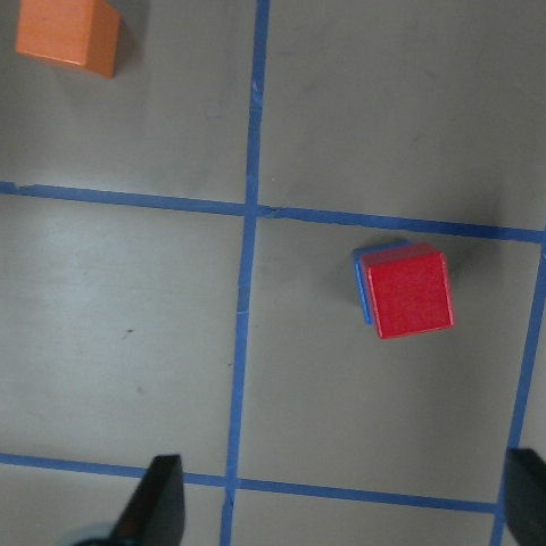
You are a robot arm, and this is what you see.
Input: Per the end effector's camera, does it need to go up or down to point at the red block near (406, 278)?
A: down
B: up
Output: B
Input: How far ahead along the tool axis is the red block near (406, 278) from the TCP?
A: 17.5 cm
B: 10.9 cm
C: 4.2 cm
D: 6.8 cm
Output: A
Input: How much do the fingers need to go left or right to get in line with the red block near (406, 278)?
A: left 5.3 cm
B: right 5.3 cm
Output: B
